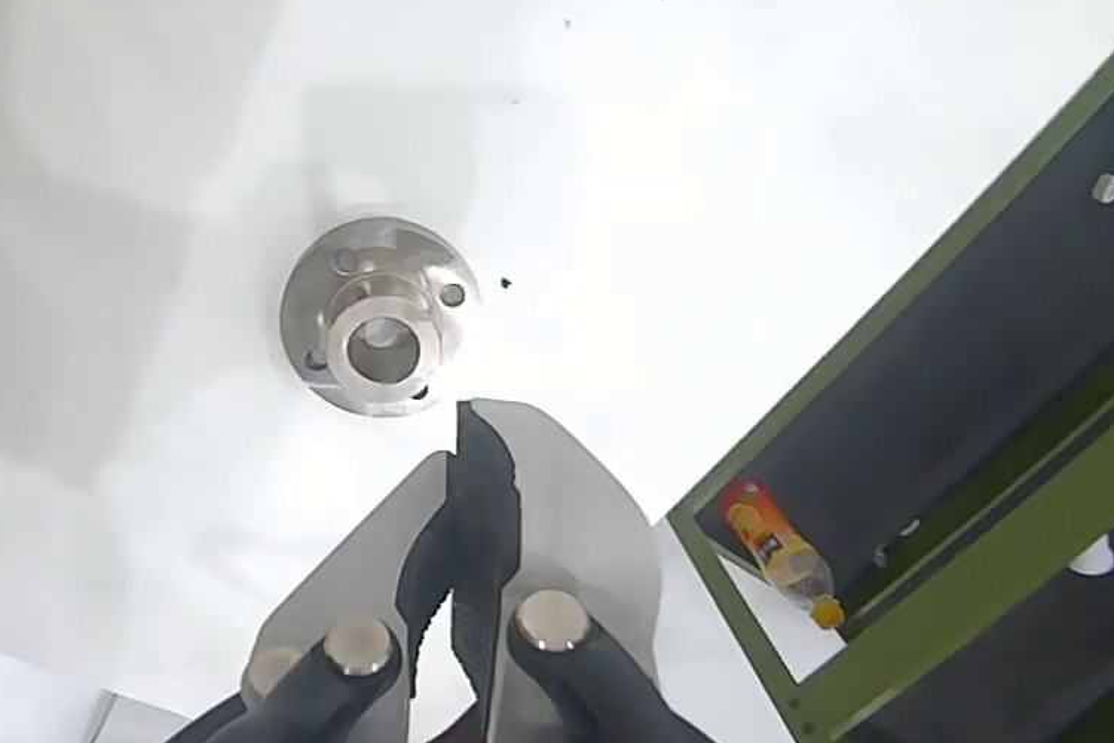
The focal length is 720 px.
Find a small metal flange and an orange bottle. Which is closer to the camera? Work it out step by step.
Small metal flange: pixel (376, 317), depth ≈ 17.6 cm
Orange bottle: pixel (786, 555), depth ≈ 82.2 cm
Compare the depths: 17.6 < 82.2
Closer to the camera: small metal flange
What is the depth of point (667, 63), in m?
0.170
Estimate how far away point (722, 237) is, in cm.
19.6
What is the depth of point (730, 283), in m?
0.203
